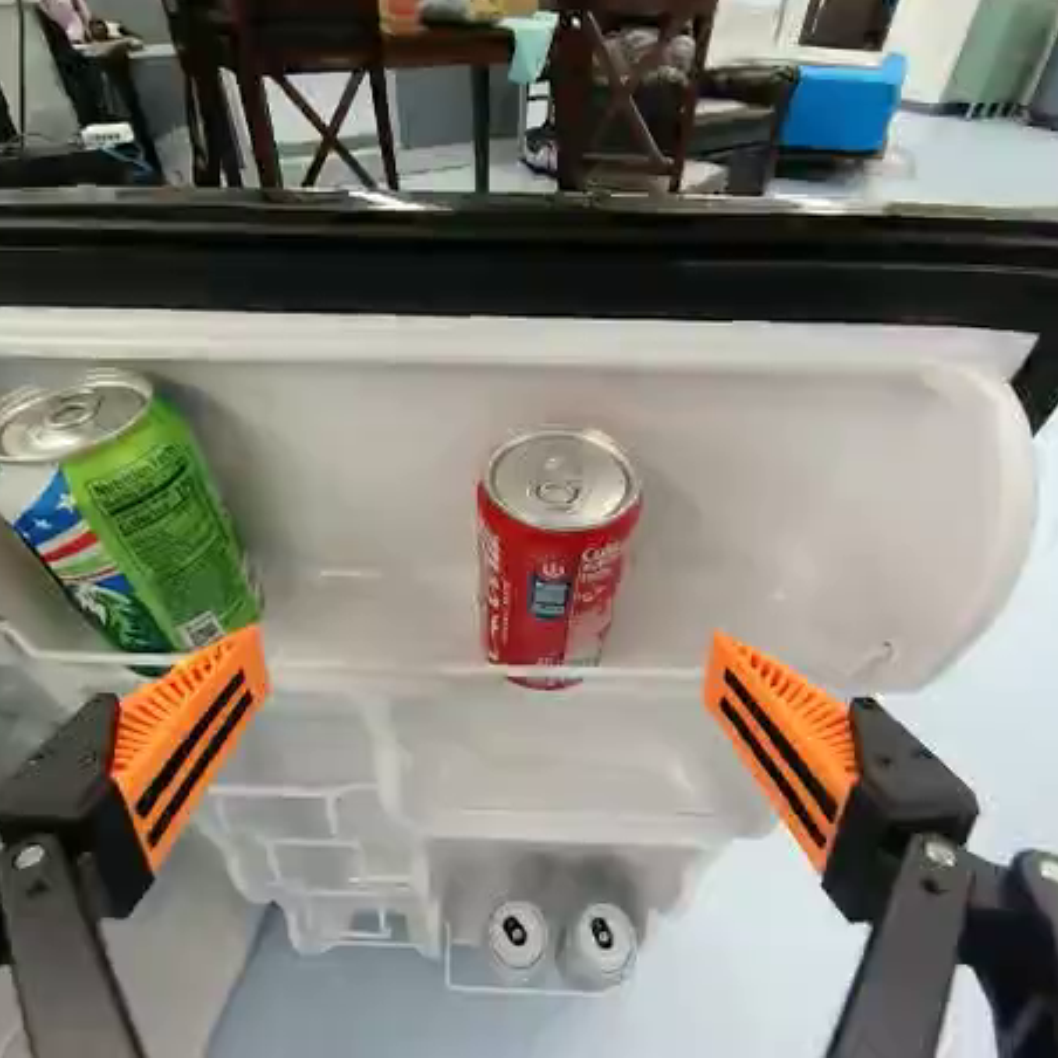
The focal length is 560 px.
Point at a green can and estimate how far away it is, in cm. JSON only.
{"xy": [146, 523], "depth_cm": 19.0}
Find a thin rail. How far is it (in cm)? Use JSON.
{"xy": [371, 670], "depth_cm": 22.5}
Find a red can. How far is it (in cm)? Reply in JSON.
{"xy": [558, 553], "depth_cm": 18.0}
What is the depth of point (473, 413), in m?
0.213
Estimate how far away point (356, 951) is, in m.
0.651
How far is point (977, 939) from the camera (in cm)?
10.1
